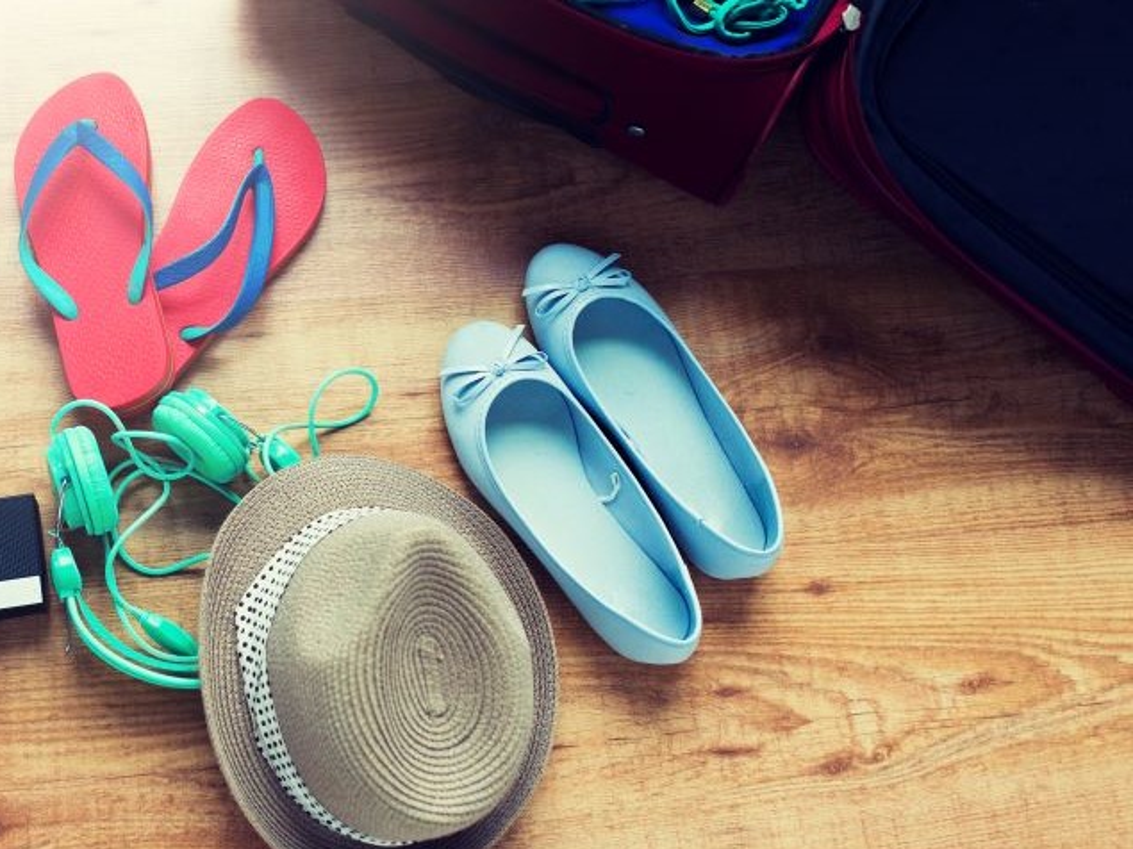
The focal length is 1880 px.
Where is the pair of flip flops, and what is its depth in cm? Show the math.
Pixel: (118, 248)
Edges: (54, 323), (293, 113)
Span in pixels = sqrt((293 - 54)^2 + (323 - 113)^2) = 318 px
Real span ≈ 21.6 cm
Depth = focal length * real span / span in pixels = 1880 * 21.6 / 318 = 127.7 cm
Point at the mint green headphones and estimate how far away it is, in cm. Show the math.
Pixel: (177, 461)
Edges: (74, 628), (345, 368)
Span in pixels = sqrt((345 - 74)^2 + (628 - 368)^2) = 376 px
Real span ≈ 24.4 cm
Depth = focal length * real span / span in pixels = 1880 * 24.4 / 376 = 122.0 cm
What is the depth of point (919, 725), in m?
1.276
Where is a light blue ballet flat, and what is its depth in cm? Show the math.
Pixel: (568, 494)
Edges: (454, 334), (682, 659)
Span in pixels = sqrt((682 - 454)^2 + (659 - 334)^2) = 397 px
Real span ≈ 26.8 cm
Depth = focal length * real span / span in pixels = 1880 * 26.8 / 397 = 126.9 cm
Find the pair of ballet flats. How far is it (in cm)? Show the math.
Pixel: (609, 452)
Edges: (527, 273), (698, 637)
Span in pixels = sqrt((698 - 527)^2 + (637 - 273)^2) = 402 px
Real span ≈ 27.3 cm
Depth = focal length * real span / span in pixels = 1880 * 27.3 / 402 = 127.7 cm
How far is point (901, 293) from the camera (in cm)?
132.0
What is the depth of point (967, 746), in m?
1.275
